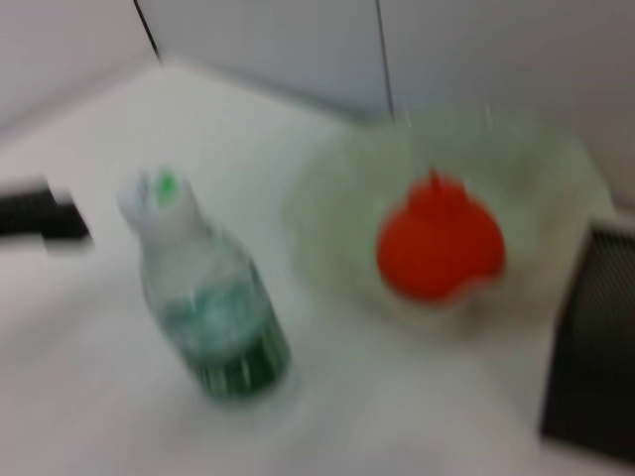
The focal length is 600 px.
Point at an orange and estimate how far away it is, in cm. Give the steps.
Position in the image: (439, 247)
Edge pixels: (396, 290), (482, 205)
Apparent span = √((482 - 396)² + (290 - 205)²) = 121 px
Physical span ≈ 8.1 cm
Depth = focal length × physical span / apparent span = 600 × 8.1 / 121 = 40.2 cm
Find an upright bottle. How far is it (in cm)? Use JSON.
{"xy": [209, 308], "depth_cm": 30.5}
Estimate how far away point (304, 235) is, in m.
0.463
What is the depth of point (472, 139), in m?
0.490
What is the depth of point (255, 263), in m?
0.495
